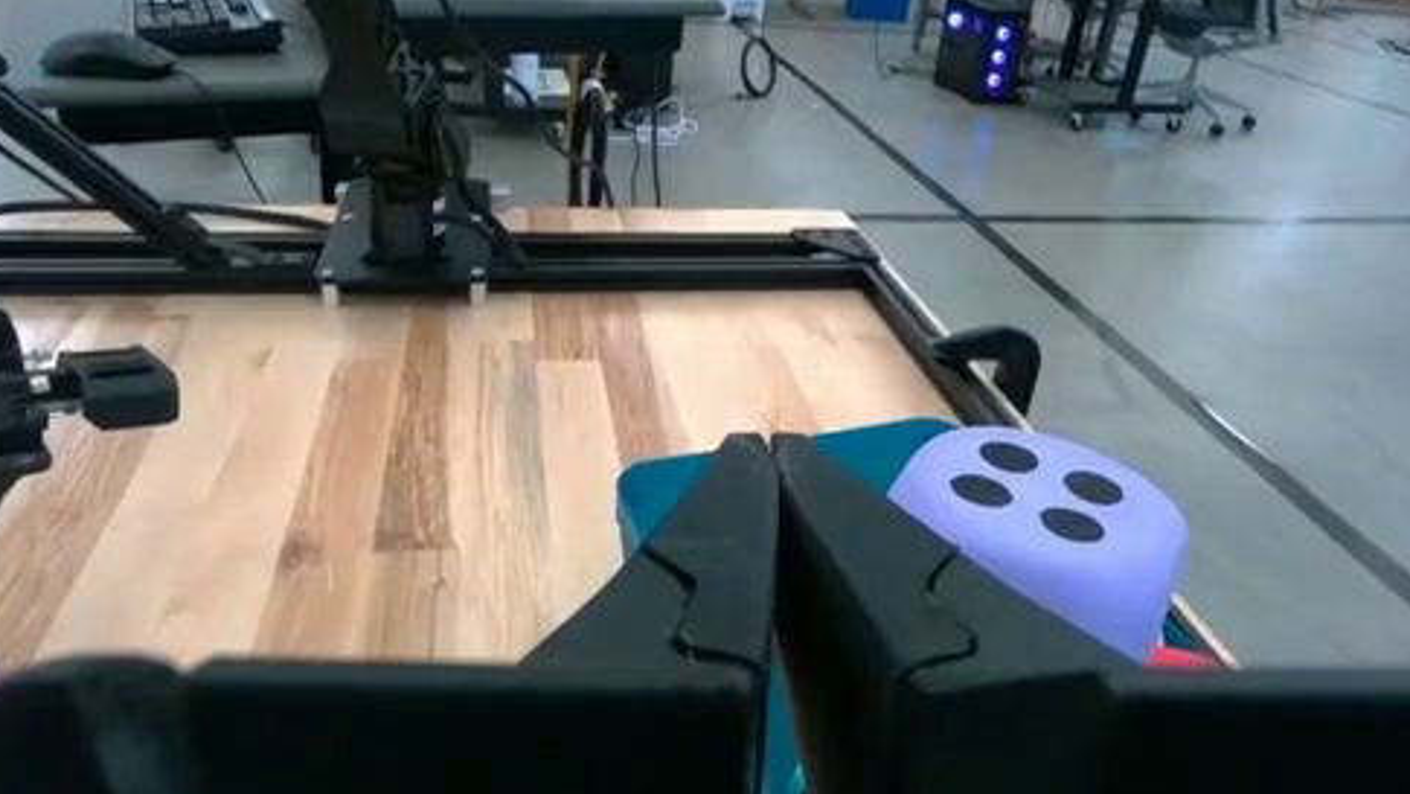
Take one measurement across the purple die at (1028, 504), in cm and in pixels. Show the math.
Actual size ≈ 7.8 cm
Endpoints: (927, 445), (1173, 588)
Apparent size = √((1173 − 927)² + (588 − 445)²) = 285 px
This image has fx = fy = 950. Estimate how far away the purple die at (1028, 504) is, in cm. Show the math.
Depth = focal length × actual size ÷ apparent size = 950 × 7.8 ÷ 285 = 26.0 cm
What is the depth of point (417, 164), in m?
0.683
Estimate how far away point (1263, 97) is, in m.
5.194
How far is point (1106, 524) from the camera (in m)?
0.266
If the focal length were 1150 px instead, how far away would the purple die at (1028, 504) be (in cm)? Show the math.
Depth = focal length × actual size ÷ apparent size = 1150 × 7.8 ÷ 285 = 31.5 cm
